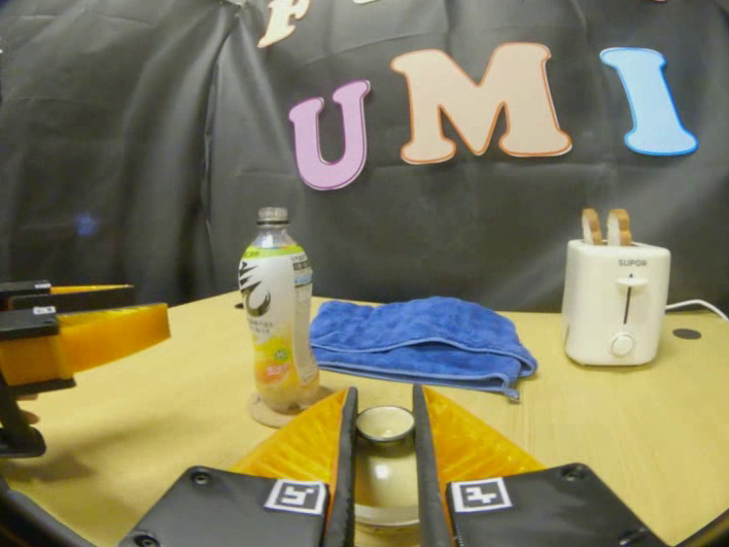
Estimate the distance between the camera and point (x=458, y=333). Report lengths in cm. Format: JSON -> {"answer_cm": 42.8}
Estimate the distance between the camera and point (x=365, y=317). Report lengths in cm. Format: JSON -> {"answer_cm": 55.3}
Estimate the distance between the camera and point (x=494, y=210). Report lengths in cm. Format: JSON -> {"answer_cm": 67.2}
Estimate the distance between the camera and point (x=198, y=354). Report lengths in cm. Format: JSON -> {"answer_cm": 46.2}
Estimate the distance between the camera and point (x=194, y=342). Report lengths in cm. Format: JSON -> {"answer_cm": 51.3}
Estimate the distance between the camera and point (x=377, y=117). Report lengths in cm. Format: JSON -> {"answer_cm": 74.9}
need distance point (x=458, y=333) to point (x=494, y=210)
Report lengths in cm. Format: JSON -> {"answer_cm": 38.1}
Depth estimate for point (x=666, y=337), please. Report lengths in cm. Format: JSON -> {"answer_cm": 36.9}
